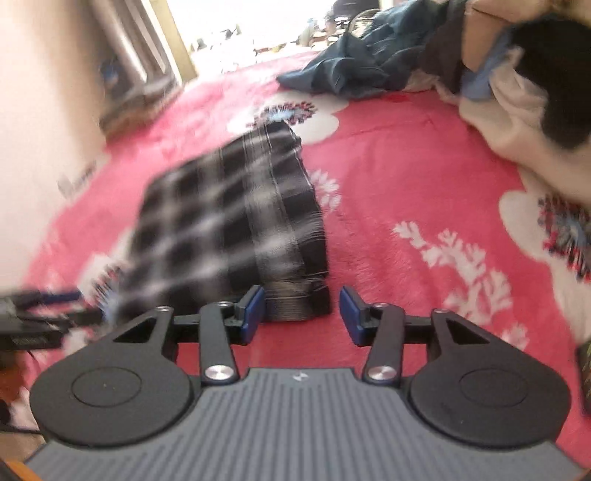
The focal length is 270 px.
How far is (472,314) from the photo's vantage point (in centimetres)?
20.1

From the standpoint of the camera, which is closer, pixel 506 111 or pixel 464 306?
pixel 464 306

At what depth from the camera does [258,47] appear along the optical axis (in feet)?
7.09

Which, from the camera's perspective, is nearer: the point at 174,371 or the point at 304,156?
the point at 174,371

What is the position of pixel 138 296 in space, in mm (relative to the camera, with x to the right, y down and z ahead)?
(-180, 72, 261)

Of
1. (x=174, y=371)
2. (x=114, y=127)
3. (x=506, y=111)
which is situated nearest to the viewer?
(x=174, y=371)

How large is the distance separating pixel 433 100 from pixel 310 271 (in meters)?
0.43

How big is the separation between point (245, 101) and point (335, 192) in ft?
1.37

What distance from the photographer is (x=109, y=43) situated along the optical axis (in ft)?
4.01

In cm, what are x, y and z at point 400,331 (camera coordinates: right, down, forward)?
(3.0, 3.0, 7.5)

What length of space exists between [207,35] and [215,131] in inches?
78.52

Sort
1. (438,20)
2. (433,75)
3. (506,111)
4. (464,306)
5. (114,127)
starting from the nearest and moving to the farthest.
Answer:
(464,306) → (506,111) → (438,20) → (433,75) → (114,127)

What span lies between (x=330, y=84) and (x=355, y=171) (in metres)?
0.26

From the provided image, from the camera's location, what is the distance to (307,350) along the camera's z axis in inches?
8.62

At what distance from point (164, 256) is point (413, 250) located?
27.0cm

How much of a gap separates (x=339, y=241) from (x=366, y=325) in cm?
19.6

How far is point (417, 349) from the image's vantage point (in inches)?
7.36

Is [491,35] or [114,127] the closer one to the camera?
[491,35]

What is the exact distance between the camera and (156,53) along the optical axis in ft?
4.42

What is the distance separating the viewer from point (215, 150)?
366mm

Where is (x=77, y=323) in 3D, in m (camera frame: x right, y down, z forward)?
(-0.220, 0.090, 0.193)

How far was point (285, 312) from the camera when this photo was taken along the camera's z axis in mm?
233

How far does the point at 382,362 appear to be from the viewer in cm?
6.1
